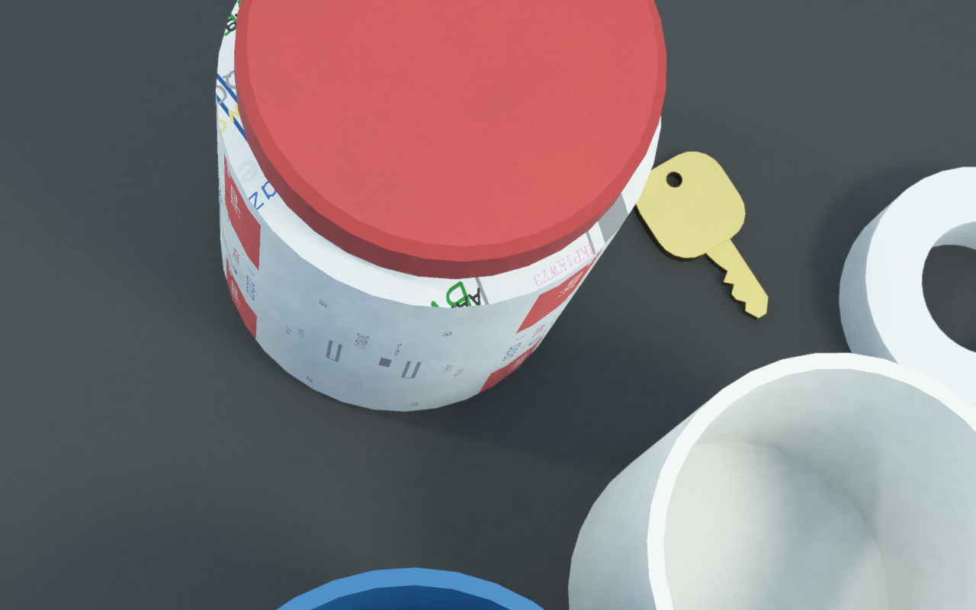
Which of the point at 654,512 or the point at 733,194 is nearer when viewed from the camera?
the point at 654,512

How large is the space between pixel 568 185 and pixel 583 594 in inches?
4.60

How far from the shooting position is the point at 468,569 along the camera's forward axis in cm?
40.0

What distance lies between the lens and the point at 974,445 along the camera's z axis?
34.2 centimetres

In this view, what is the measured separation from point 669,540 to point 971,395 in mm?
75

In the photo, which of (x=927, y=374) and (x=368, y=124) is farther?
(x=927, y=374)

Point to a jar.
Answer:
(426, 180)

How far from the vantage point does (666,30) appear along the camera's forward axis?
0.440 metres

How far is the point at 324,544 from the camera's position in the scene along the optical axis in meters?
0.397

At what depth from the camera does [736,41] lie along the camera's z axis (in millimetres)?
441

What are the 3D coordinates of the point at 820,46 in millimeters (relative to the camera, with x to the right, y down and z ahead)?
(82, -63, 444)

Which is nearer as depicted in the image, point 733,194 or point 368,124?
point 368,124

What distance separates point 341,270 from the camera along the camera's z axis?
31.1 cm

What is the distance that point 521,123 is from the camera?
0.302 meters

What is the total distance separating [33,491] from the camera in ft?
1.285

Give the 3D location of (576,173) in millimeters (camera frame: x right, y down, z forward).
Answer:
(15, -22, 301)

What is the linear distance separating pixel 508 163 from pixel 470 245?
0.052ft

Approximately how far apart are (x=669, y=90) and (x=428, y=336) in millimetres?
129
